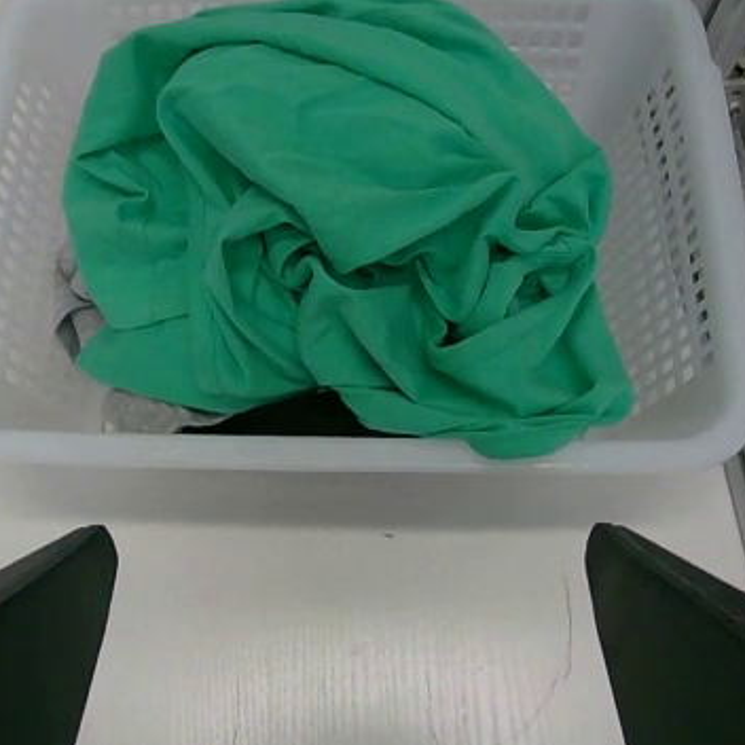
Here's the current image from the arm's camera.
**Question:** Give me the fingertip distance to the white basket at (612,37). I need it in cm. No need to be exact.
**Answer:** It measures 38 cm.

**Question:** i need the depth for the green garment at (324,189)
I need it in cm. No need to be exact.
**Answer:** The green garment at (324,189) sits about 31 cm away.

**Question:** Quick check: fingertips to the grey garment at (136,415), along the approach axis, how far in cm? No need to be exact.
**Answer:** 15 cm.

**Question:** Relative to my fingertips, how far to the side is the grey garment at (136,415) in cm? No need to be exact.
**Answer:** Approximately 9 cm to the left.

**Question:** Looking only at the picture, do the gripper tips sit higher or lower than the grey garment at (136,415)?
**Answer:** The gripper tips are lower in the picture.

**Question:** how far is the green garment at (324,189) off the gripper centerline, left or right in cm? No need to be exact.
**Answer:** For the green garment at (324,189): 1 cm to the left.

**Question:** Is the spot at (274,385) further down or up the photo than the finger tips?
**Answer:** The spot at (274,385) is further up in the photo.

